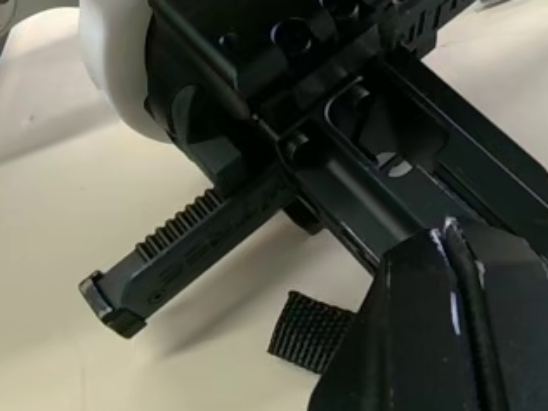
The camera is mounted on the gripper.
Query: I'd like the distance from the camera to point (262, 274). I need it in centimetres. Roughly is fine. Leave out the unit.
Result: 15
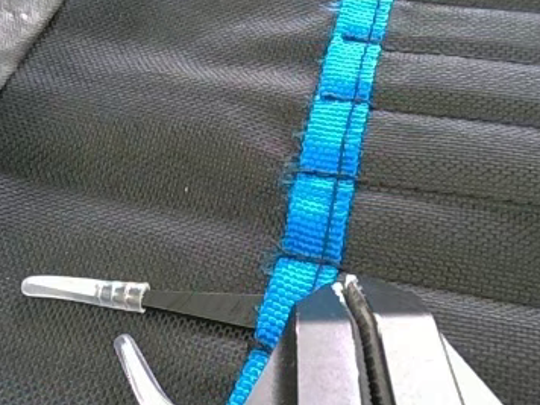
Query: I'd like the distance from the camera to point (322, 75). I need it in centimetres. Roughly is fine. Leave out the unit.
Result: 13
